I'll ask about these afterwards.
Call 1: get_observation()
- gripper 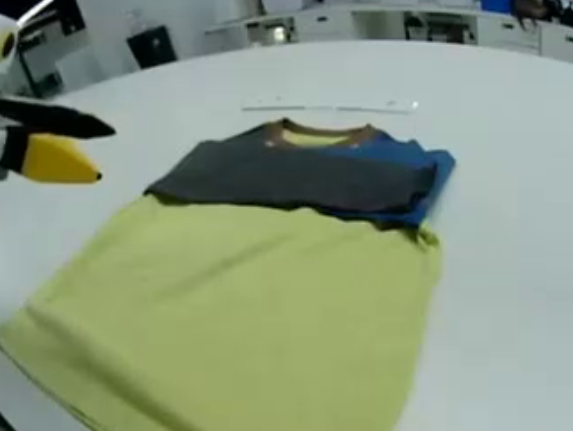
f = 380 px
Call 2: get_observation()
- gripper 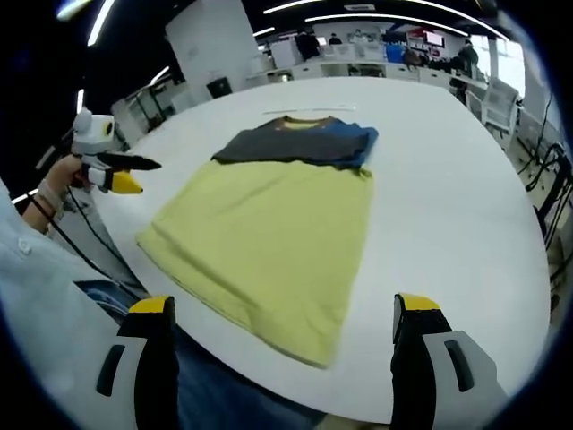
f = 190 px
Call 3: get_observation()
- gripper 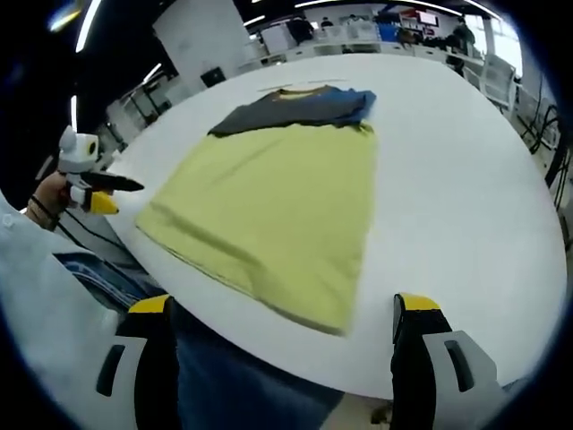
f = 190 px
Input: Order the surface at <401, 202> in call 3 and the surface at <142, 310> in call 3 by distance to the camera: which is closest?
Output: The surface at <142, 310> in call 3 is closest.
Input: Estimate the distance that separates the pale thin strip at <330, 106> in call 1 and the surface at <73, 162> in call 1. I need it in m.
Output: Best guess: 0.465 m.
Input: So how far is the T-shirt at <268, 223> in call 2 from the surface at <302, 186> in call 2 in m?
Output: Around 0.077 m.
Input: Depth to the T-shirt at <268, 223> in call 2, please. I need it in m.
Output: Close to 0.236 m.
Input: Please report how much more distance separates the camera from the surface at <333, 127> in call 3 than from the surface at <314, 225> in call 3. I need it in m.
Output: Roughly 0.087 m.
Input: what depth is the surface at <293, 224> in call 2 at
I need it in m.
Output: It's about 0.225 m away.
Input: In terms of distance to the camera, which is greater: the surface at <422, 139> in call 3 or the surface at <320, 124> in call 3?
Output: The surface at <320, 124> in call 3 is farther.
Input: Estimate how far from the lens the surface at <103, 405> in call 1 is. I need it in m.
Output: 0.215 m.
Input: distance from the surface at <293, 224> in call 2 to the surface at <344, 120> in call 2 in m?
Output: ~0.318 m
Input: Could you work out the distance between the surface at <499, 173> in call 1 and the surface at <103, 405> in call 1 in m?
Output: Just about 0.428 m.
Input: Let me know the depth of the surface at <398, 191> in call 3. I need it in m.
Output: I'd say 0.158 m.
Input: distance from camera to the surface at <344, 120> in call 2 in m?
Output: Roughly 0.393 m from the viewpoint.
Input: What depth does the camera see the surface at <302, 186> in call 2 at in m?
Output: 0.268 m.
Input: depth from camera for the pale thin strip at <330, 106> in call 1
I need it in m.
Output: The camera is 0.590 m from the pale thin strip at <330, 106> in call 1.
